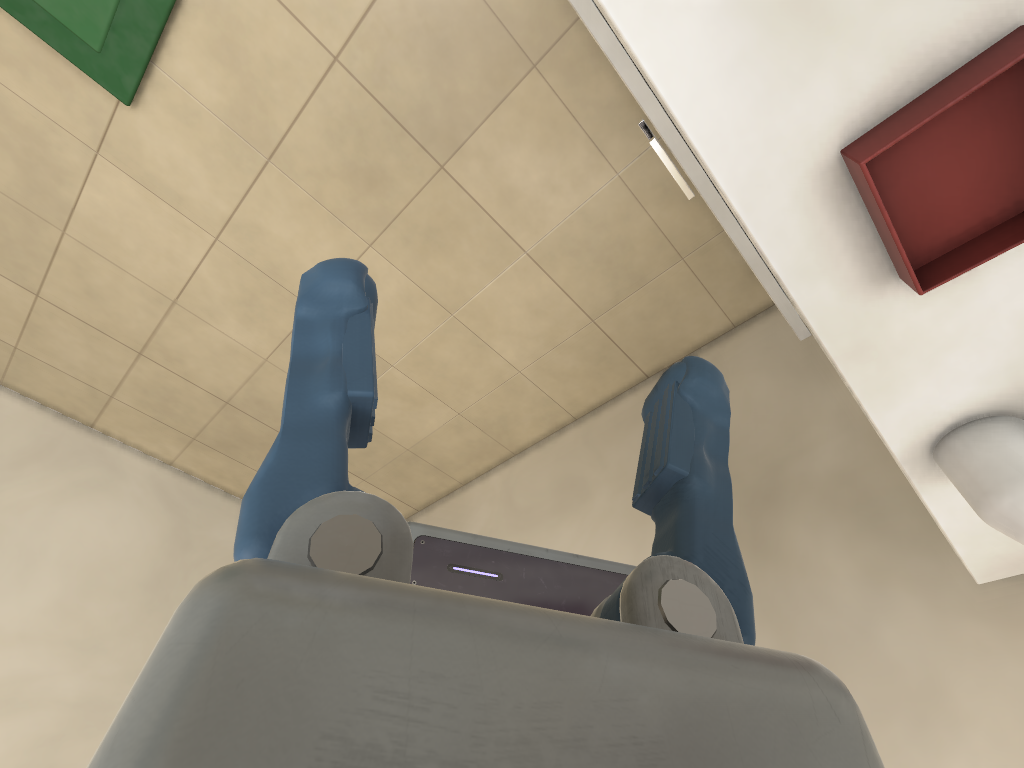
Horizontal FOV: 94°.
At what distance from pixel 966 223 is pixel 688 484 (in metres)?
0.413

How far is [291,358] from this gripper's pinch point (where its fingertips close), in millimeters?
56

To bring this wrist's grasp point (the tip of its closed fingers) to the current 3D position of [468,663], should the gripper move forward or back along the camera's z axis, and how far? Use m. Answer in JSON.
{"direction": "back", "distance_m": 0.079}

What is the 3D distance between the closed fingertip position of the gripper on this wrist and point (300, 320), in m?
0.053

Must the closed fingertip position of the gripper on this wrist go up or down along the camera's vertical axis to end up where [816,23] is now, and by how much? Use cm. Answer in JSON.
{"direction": "up", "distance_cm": 20.0}

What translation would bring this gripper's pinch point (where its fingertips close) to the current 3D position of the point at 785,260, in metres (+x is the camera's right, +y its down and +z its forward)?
(0.213, -0.087, 0.252)

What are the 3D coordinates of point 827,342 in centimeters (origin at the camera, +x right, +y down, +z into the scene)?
(28.1, -3.7, 42.4)

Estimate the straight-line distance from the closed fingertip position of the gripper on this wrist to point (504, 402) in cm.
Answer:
154.8

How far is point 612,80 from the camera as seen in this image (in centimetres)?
102.0

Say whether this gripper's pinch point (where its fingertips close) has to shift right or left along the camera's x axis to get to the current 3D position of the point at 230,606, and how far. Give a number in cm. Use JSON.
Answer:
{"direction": "left", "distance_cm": 2.7}

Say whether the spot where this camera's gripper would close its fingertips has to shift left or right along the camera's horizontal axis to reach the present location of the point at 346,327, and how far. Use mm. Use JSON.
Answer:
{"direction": "left", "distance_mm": 36}

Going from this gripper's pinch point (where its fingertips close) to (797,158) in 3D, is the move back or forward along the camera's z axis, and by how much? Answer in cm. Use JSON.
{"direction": "forward", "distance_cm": 20.3}

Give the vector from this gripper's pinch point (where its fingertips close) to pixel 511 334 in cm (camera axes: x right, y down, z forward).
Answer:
(-0.4, -14.3, 135.1)

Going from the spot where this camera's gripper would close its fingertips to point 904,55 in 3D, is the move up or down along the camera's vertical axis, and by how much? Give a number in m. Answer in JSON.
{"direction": "up", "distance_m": 0.187}

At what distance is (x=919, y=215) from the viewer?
34.4 centimetres

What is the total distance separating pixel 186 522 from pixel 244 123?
1.595m

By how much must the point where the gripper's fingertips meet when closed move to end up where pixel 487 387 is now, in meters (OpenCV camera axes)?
(-0.086, 0.022, 1.503)

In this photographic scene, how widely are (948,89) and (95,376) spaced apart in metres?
2.219

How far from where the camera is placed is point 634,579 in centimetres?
7.2

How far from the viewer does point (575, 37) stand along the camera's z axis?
3.195 feet
